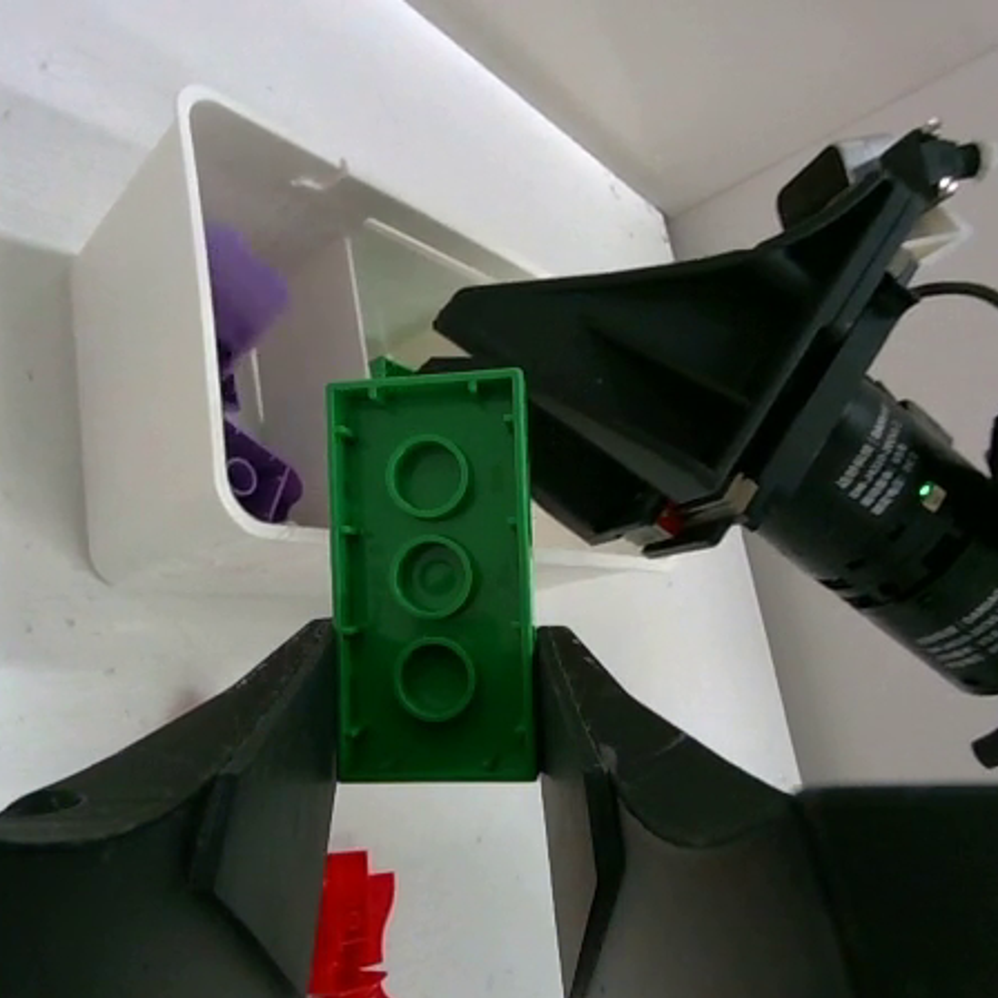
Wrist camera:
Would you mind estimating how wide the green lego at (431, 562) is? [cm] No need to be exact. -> 3 cm
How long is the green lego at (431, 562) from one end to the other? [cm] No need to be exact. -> 6 cm
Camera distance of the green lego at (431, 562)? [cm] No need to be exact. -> 14 cm
